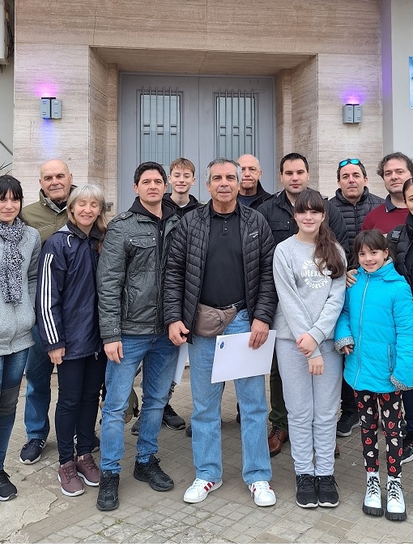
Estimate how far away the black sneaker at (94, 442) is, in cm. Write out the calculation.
Opposite edges: (73, 442), (100, 442)
Real span across the view ~ 20.3 cm
Span in pixels = 100 - 73 = 27 px
Focal length ~ 540 px
Distance from the camera = focal length * real span / span in pixels = 540 * 20.3 / 27 = 406.0 cm
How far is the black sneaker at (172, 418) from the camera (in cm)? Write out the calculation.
Opposite edges: (164, 407), (184, 428)
Real span across the view ~ 25.4 cm
Span in pixels = sqrt((184 - 164)**2 + (428 - 407)**2) = 29 px
Distance from the camera = focal length * real span / span in pixels = 540 * 25.4 / 29 = 473.0 cm
